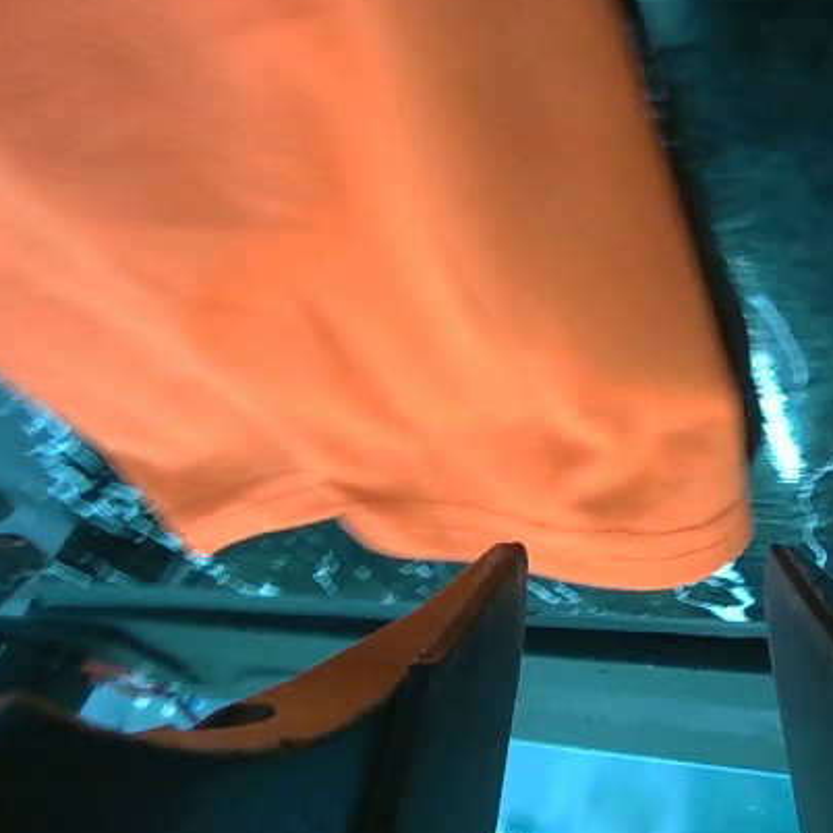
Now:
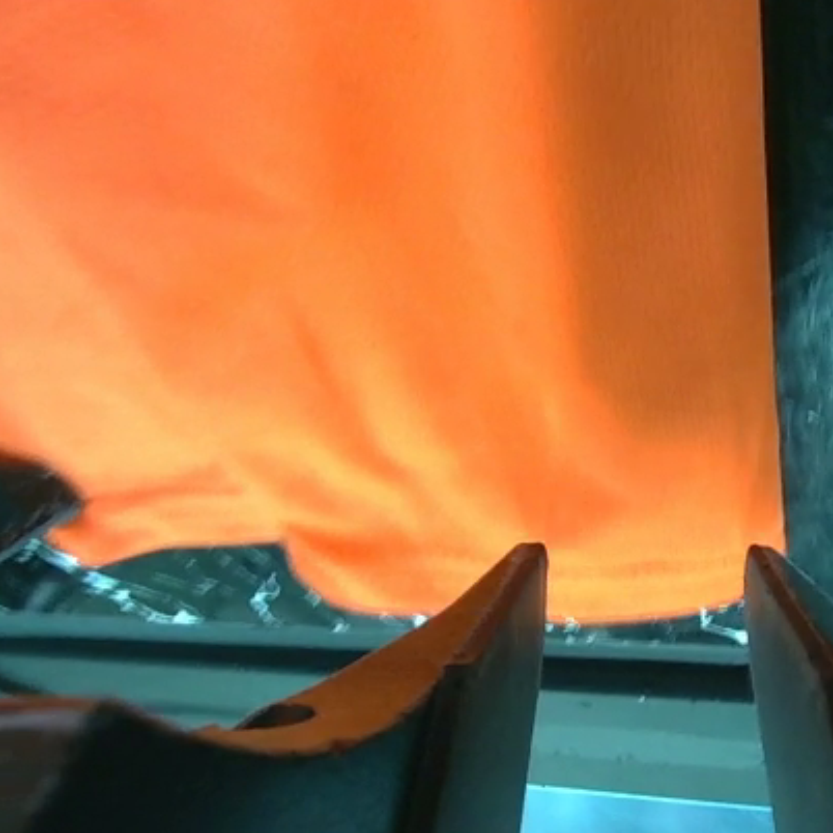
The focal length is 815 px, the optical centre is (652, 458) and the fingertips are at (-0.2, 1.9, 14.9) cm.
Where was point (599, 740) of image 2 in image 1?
[624, 706]
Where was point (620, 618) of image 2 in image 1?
[611, 592]
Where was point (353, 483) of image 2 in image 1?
[387, 463]
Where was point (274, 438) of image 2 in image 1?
[314, 424]
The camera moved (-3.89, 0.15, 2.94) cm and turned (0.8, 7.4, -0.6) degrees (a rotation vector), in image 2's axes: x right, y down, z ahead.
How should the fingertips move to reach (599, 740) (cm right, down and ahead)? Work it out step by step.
Match in image 1: (624, 706)
Lens distortion: small
Corrected for the turn = (624, 706) rotated by (-0.8, -7.4, 0.6) degrees = (514, 721)
Disparity in x = 514 − 599 = -85 px
Pixels from centre = 514 − 652 = -138 px
Depth = (focal length × move right − pixels from centre × move ahead) / disparity = (815 × (-3.89) − (-138) × 2.94) / (-85) = (-3170.35 − (-405.72)) / (-85) = -2764.63 / (-85) = 32.5 cm
Right of the camera = (x − centre x) × depth / focal length = (599 − 652) × 32.5 / 815 = -2.1 cm
Down from the camera = (y − centre y) × depth / focal length = (740 − 458) × 32.5 / 815 = 11.2 cm
From the fingertips = (right, down, depth) − fingertips = (-2.1, 11.2, 32.5) − (-0.2, 1.9, 14.9) = (-1.9, 9.3, 17.6) cm
If I closed now, would that point be between the fingertips? no
